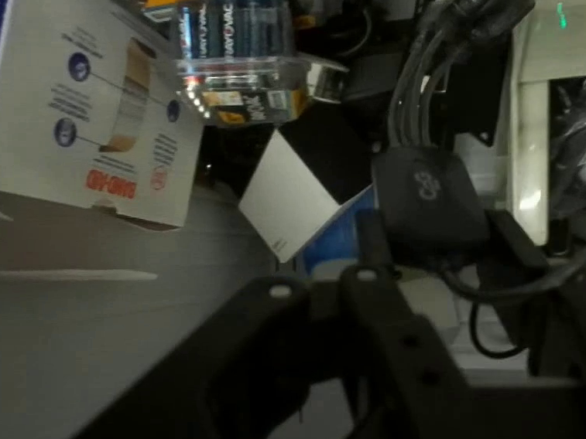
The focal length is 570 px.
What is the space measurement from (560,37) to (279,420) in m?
0.26

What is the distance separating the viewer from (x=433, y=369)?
8.5 centimetres

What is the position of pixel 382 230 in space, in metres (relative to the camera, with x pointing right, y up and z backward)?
(0.024, -0.003, -0.150)

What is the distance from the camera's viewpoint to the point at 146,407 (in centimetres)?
8.6

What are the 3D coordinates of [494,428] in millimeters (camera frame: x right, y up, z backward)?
(26, -27, -72)

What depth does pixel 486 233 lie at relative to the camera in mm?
150

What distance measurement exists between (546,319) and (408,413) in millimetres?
38

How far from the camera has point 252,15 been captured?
0.988 ft

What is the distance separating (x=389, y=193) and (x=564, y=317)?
68 millimetres

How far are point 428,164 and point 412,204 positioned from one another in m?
0.02

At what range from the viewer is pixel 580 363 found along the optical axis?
0.09m

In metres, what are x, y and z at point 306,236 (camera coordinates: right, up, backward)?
(0.010, -0.012, -0.408)

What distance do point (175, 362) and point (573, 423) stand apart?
61 millimetres

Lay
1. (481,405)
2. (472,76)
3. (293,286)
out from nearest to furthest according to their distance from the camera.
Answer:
(481,405) < (293,286) < (472,76)

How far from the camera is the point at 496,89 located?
0.985 feet

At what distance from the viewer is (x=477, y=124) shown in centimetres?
31.2

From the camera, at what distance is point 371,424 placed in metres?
0.08

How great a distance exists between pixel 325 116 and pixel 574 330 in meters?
0.29

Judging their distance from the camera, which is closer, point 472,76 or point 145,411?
point 145,411

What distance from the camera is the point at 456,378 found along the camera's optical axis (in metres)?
0.08

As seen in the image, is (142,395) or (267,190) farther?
(267,190)

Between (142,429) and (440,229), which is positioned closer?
(142,429)

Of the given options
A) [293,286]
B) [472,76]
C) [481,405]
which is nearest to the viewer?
[481,405]
